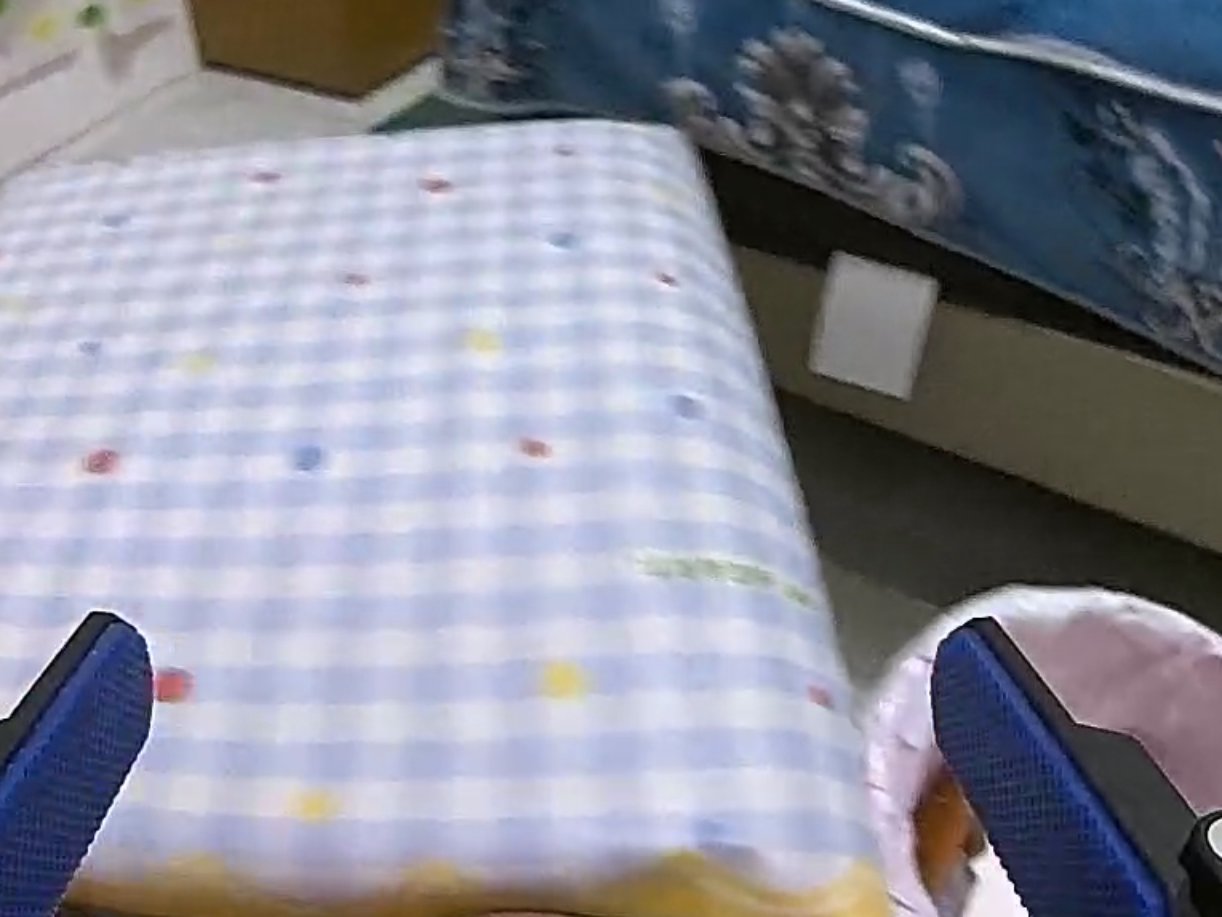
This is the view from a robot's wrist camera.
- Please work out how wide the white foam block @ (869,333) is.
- 8.3 centimetres
